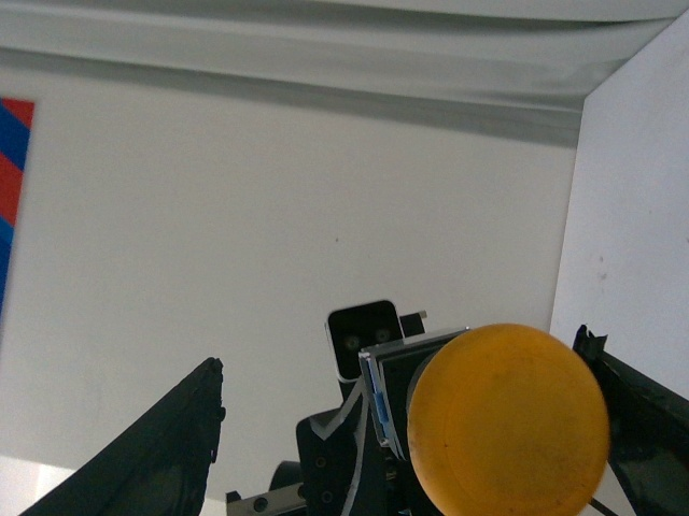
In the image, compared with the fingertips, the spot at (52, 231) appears higher.
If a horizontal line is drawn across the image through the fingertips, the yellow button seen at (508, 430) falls below it.
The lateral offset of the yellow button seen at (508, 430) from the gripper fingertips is 0.8 in right.
